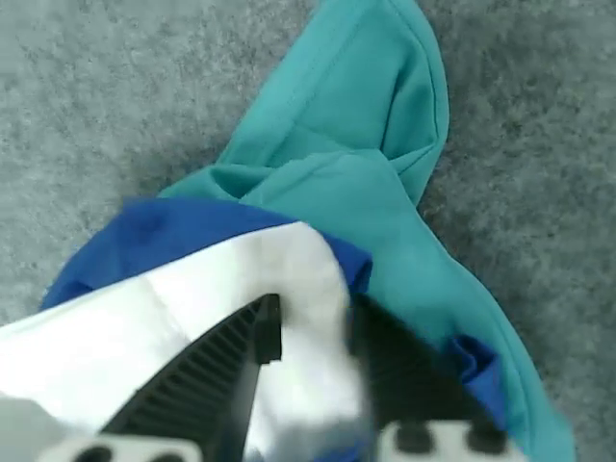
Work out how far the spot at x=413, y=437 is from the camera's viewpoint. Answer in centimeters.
The depth is 7.3 cm.
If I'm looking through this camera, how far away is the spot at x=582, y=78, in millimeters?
Looks like 169 mm.
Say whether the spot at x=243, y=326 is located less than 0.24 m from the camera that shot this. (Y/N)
Y
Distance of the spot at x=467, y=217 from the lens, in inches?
Approximately 7.3 in.
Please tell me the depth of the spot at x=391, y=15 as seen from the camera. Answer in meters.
It's roughly 0.164 m from the lens.
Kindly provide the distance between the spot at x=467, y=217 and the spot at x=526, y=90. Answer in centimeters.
5.4 cm
